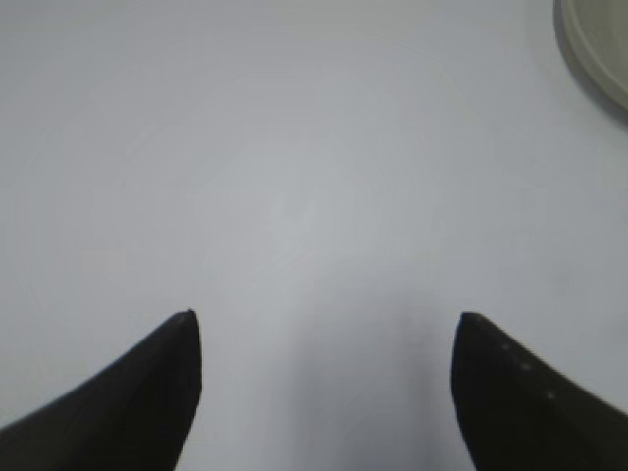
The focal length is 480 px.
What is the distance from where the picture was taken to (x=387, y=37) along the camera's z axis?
0.370 m

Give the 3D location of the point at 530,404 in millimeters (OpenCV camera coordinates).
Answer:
(36, 31, 81)

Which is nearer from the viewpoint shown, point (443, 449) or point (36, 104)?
point (443, 449)

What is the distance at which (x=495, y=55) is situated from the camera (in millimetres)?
361

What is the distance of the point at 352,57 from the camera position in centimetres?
36.8

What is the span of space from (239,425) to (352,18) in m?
0.307

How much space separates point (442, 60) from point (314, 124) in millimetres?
107

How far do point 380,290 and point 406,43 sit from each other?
7.44 inches

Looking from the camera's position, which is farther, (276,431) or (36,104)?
(36,104)

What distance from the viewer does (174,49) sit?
0.377 metres

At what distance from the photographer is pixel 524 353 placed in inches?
3.81

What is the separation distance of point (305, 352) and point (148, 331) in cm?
10.8

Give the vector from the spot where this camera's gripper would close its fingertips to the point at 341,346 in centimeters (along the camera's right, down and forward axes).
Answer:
(1.4, 5.0, 19.8)

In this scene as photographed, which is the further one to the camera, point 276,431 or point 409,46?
point 409,46

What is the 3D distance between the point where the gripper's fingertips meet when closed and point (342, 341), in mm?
205

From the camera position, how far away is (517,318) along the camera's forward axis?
0.317m

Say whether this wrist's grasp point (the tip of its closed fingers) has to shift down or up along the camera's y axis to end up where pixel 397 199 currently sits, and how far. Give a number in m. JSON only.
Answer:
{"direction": "up", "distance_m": 0.048}

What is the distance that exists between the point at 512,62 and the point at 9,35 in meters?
0.392

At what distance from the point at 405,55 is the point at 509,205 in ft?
0.446

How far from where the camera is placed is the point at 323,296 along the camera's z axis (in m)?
0.326

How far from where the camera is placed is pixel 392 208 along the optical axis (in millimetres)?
338

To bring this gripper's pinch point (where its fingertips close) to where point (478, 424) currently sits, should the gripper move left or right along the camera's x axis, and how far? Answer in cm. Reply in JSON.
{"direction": "right", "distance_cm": 3.2}

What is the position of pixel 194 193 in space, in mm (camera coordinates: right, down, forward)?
(-88, -20, 349)

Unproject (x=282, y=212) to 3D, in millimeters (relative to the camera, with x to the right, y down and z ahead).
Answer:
(-25, -7, 341)

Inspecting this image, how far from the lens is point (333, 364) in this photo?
1.038ft
